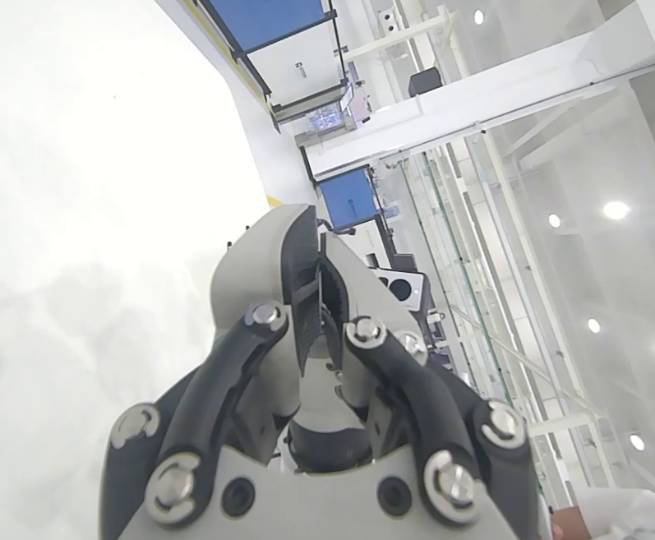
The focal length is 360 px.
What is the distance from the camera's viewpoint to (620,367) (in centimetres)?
412.7

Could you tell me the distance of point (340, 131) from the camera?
351.3 cm

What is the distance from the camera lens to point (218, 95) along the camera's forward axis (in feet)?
1.853

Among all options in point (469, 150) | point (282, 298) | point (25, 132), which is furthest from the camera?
point (469, 150)

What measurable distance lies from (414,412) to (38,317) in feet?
0.714

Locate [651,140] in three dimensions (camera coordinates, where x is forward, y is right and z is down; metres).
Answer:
(3.100, 2.751, -1.137)

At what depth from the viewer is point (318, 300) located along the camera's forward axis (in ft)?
0.396

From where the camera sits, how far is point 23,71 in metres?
0.218

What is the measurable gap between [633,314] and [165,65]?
4.666m

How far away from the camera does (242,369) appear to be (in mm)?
83

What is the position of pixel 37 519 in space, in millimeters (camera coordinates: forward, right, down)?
(184, -137, 114)

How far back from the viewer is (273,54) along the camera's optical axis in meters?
2.333

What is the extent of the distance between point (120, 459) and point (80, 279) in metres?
0.206

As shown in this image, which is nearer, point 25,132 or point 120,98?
point 25,132

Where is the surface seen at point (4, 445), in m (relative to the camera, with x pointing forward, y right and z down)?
(0.176, -0.149, 0.078)

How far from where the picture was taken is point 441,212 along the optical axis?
16.043ft

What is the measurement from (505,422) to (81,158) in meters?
0.302

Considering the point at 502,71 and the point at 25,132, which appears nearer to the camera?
the point at 25,132

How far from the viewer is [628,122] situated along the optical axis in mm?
3208

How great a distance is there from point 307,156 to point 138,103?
11.172ft

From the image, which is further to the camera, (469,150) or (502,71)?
(469,150)

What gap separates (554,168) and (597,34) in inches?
57.70

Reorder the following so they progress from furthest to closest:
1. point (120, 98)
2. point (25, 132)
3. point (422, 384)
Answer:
point (120, 98)
point (25, 132)
point (422, 384)
